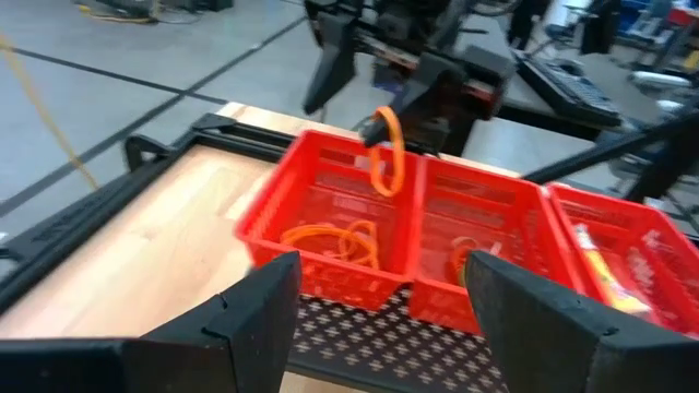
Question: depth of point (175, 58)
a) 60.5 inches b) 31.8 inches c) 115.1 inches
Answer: c

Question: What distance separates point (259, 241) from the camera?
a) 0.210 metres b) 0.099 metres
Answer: a

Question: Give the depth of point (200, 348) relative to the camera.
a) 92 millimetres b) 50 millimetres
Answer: b

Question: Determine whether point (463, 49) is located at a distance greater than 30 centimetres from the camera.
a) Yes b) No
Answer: b

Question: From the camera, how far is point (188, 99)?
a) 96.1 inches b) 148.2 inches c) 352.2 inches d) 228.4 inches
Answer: a

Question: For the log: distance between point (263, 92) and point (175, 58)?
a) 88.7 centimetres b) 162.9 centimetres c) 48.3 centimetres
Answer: a

